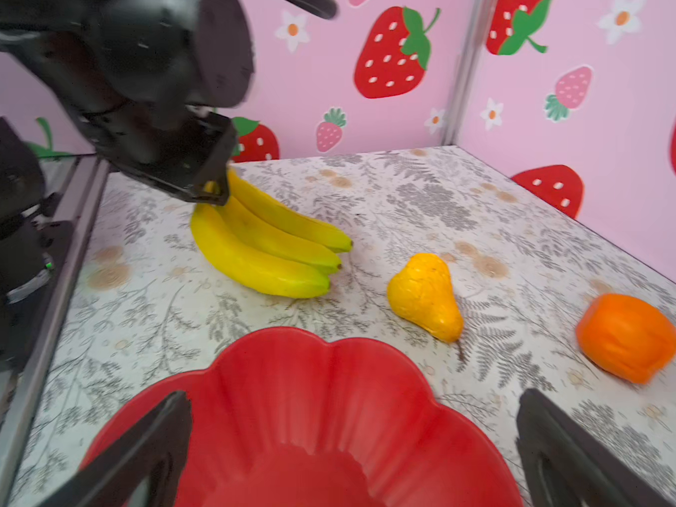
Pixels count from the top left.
Along the approach axis, how far is the orange ahead of the jaws? Give it in cm. Leave out the unit.

15.8

Along the approach axis, how far is the red flower-shaped fruit bowl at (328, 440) ahead of the jaws? Give it in cm. Leave out the unit.

9.2

How much lateral travel brings the tool tip in line with the red flower-shaped fruit bowl? Give it in cm.

1.7 to the left

wrist camera vertical offset from the tool axis to the red flower-shaped fruit bowl
Give it in cm.

16.4 down

how far left-right is the orange relative to the hand
Give it in cm.

24.7 to the right

